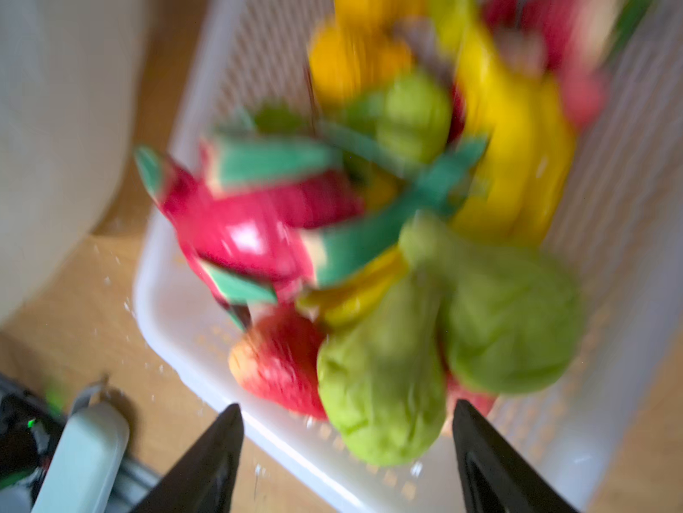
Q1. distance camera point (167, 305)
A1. 20.3 cm

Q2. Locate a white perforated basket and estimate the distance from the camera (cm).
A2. (174, 311), 20.4 cm

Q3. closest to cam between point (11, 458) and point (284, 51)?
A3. point (284, 51)

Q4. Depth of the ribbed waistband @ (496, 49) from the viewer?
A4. not in view

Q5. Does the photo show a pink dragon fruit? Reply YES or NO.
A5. YES

